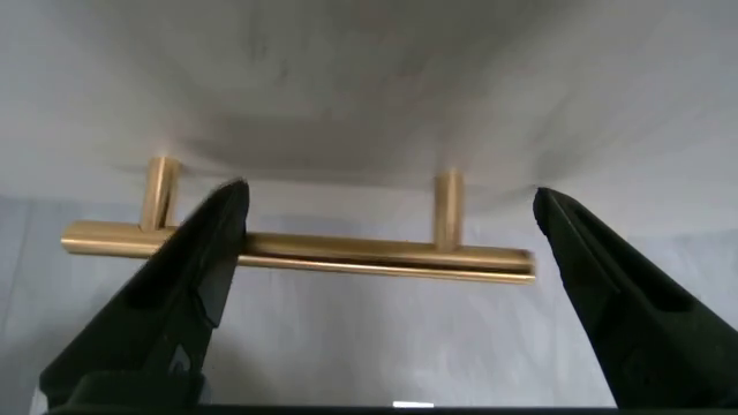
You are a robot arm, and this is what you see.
<question>How far away from the viewer does pixel (555, 294) sit?
A) 54 cm
B) 26 cm
C) 37 cm</question>
<answer>A</answer>
<question>Can you tell how far pixel (248, 330) is from the camera?
A) 103 cm
B) 52 cm</question>
<answer>B</answer>
<question>Check whether the distance from the camera to pixel (499, 362) exceeds 100 cm.
A) Yes
B) No</question>
<answer>B</answer>
<question>Could you check if pixel (435, 307) is closer to the camera than 88 cm?
A) Yes
B) No</question>
<answer>A</answer>
<question>What's the z-distance of pixel (256, 364) from the camera?
A) 52 cm
B) 87 cm
C) 147 cm</question>
<answer>A</answer>
<question>Say how far pixel (588, 390) is from pixel (555, 294).
A) 28 cm
B) 6 cm
C) 13 cm
D) 3 cm</question>
<answer>C</answer>
